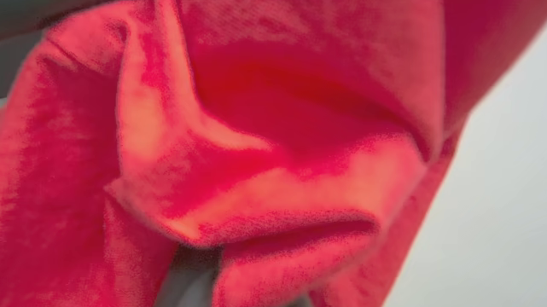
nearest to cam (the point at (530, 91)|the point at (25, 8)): The point at (25, 8)
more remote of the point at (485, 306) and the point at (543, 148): The point at (485, 306)
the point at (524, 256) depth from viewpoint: 54 centimeters
